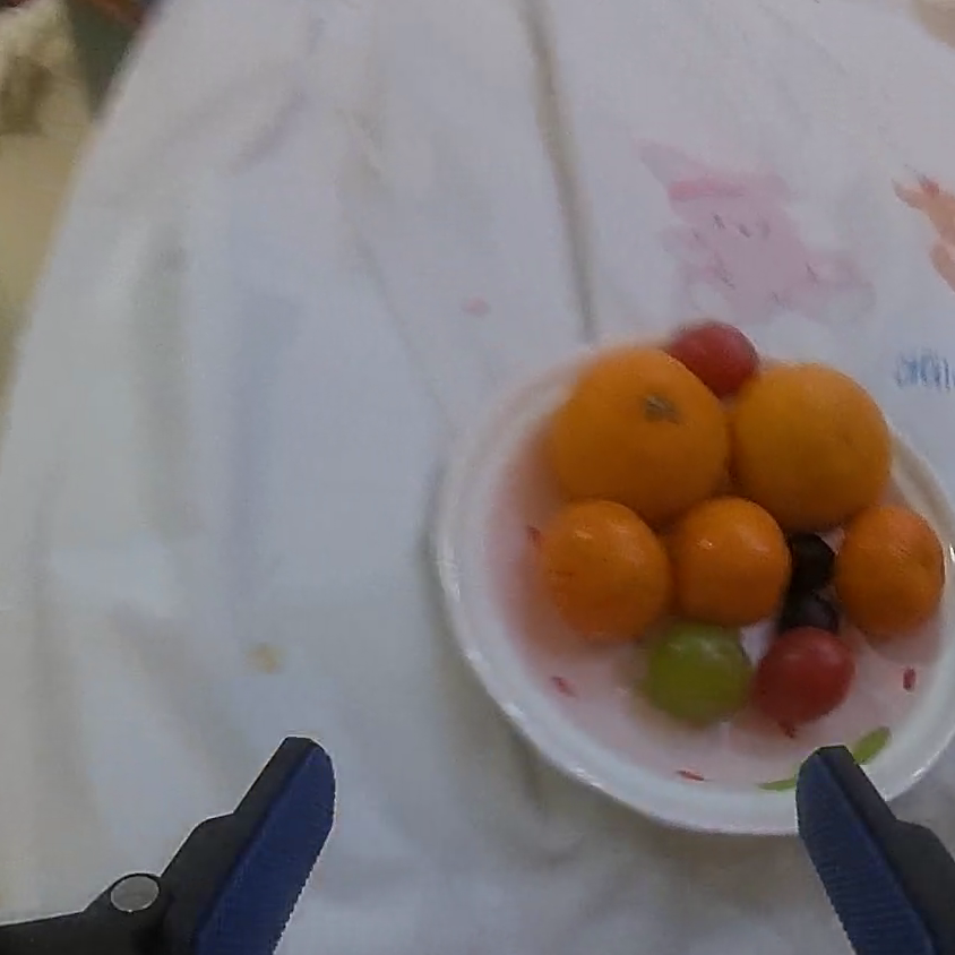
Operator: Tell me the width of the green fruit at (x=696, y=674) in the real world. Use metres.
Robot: ~0.033 metres
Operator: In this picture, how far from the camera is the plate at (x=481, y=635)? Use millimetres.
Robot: ~203 millimetres
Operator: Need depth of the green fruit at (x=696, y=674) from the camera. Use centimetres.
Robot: ~20.6 centimetres
